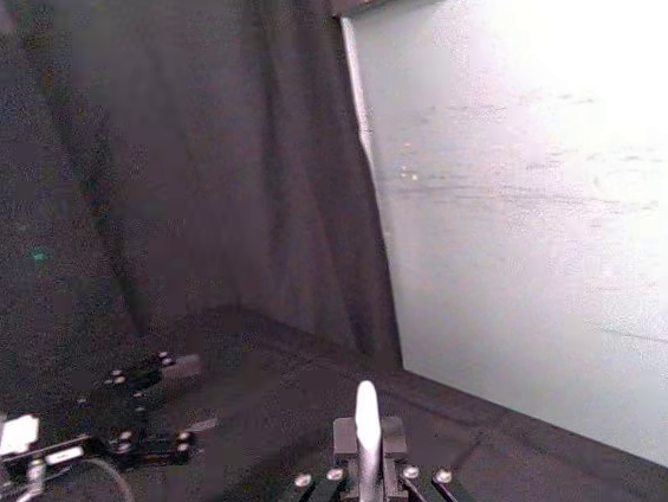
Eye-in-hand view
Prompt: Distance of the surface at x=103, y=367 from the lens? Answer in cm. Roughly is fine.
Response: Approximately 74 centimetres

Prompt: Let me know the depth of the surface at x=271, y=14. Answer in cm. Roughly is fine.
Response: Approximately 80 centimetres

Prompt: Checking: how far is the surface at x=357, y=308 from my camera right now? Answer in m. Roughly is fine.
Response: Approximately 0.96 metres

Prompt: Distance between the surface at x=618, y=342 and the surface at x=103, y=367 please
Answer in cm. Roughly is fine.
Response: Approximately 79 centimetres

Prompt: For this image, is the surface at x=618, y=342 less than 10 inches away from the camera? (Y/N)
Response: N

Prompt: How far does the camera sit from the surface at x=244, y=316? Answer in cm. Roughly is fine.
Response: Approximately 83 centimetres

